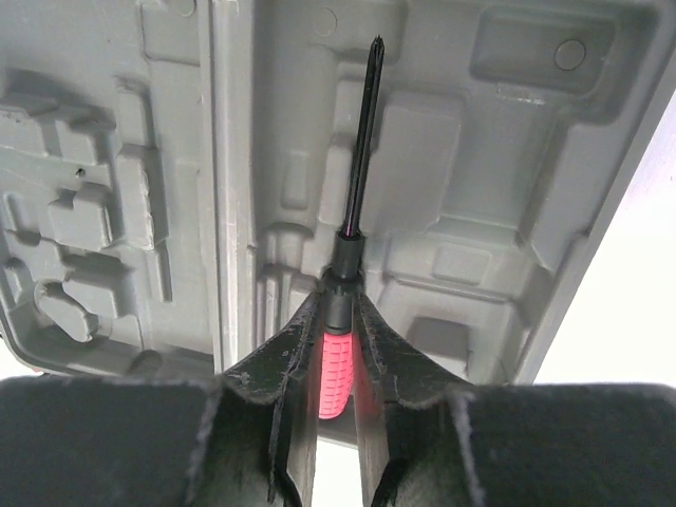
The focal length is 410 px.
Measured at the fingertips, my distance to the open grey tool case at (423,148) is 0.060m.
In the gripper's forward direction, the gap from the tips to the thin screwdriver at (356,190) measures 0.024m.
